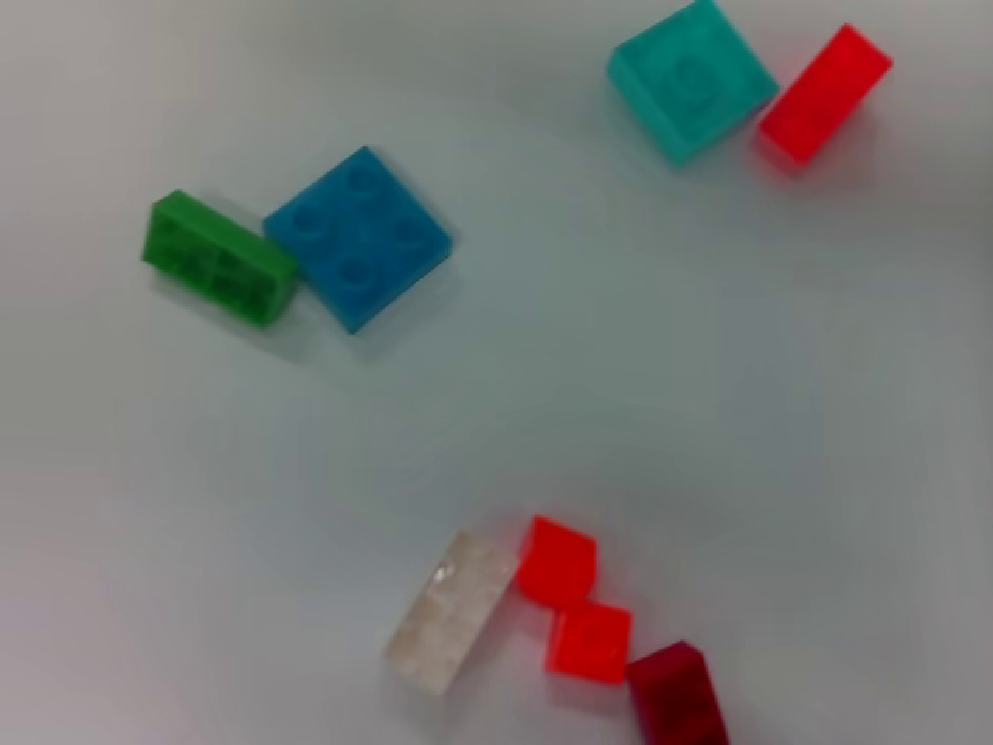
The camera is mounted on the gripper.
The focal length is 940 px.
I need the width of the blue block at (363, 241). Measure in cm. 3 cm
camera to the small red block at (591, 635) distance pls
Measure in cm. 20 cm
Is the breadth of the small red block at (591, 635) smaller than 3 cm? Yep
